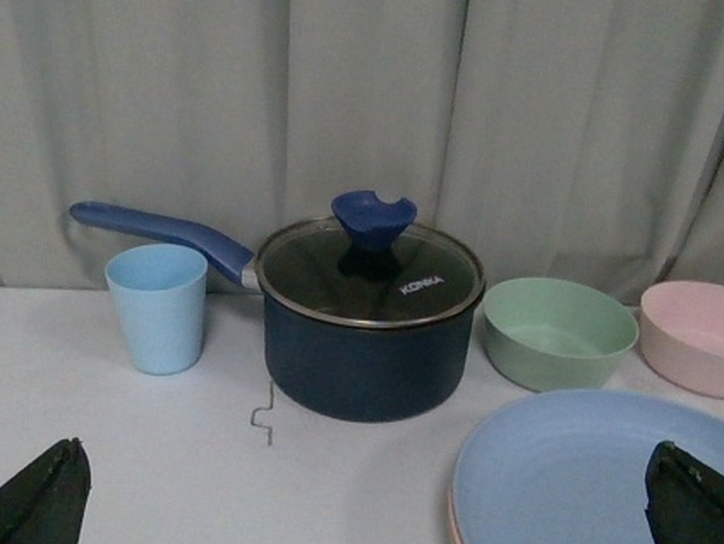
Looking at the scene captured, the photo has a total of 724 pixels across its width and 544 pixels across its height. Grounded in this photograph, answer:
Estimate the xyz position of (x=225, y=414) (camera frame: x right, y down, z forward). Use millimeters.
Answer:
(-101, 105, 496)

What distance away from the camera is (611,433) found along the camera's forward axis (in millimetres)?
480

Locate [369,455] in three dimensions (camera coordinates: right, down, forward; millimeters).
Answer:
(5, 126, 470)

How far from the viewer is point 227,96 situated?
52.5 cm

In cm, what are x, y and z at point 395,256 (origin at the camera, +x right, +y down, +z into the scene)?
(2.4, -1.1, 52.0)

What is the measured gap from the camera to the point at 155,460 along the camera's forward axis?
1.468 feet

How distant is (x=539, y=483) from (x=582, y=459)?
4.0cm

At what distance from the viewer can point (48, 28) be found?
0.492m

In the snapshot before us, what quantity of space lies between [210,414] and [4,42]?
0.312 m

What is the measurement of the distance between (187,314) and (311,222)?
0.439ft

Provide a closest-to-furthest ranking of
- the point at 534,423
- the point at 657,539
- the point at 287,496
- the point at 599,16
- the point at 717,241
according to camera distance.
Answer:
the point at 657,539, the point at 287,496, the point at 534,423, the point at 599,16, the point at 717,241

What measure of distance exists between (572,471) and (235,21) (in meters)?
0.388

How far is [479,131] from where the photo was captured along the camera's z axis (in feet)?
1.799

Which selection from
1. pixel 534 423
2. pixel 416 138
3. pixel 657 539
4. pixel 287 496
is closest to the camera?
pixel 657 539

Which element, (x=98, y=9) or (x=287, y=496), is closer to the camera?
(x=287, y=496)

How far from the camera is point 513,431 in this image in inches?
18.01

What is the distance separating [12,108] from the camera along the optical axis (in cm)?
51.0

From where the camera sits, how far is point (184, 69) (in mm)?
508

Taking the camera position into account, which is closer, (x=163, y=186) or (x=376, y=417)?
(x=376, y=417)

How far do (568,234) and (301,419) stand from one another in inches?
11.58

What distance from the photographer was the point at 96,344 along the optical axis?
0.557m

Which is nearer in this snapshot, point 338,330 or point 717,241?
point 338,330

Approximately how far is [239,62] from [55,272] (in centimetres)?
26.6
